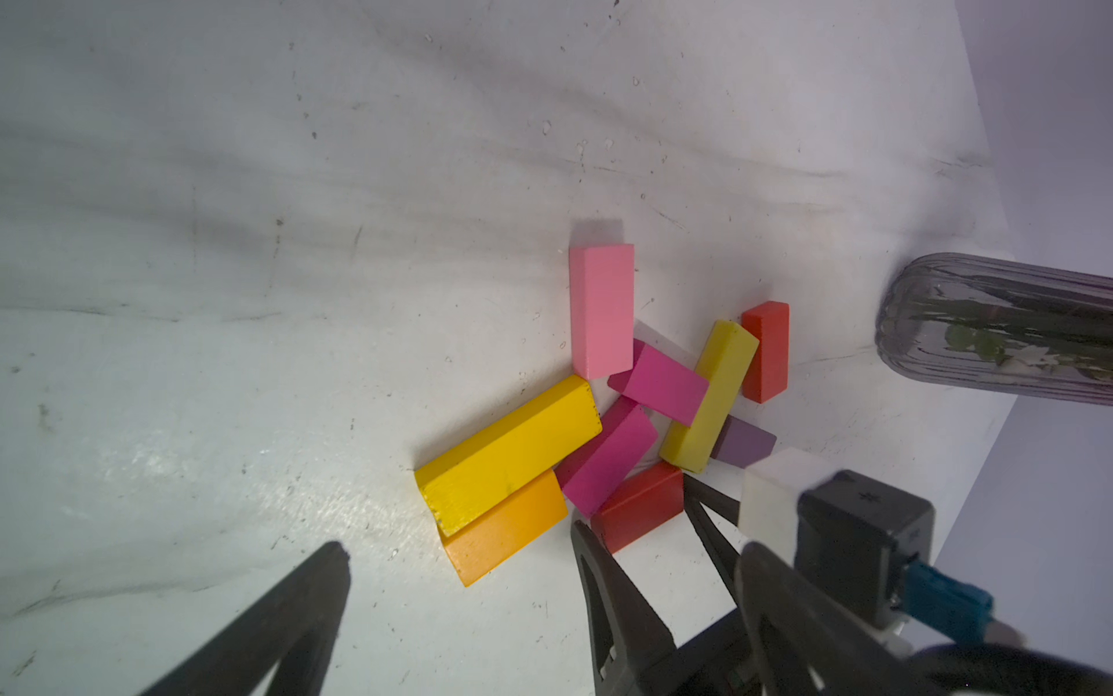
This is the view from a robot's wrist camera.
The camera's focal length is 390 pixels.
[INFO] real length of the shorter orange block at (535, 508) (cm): 5.9
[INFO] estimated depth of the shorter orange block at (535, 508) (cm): 19.3
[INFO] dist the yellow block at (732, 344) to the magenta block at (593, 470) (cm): 11.1
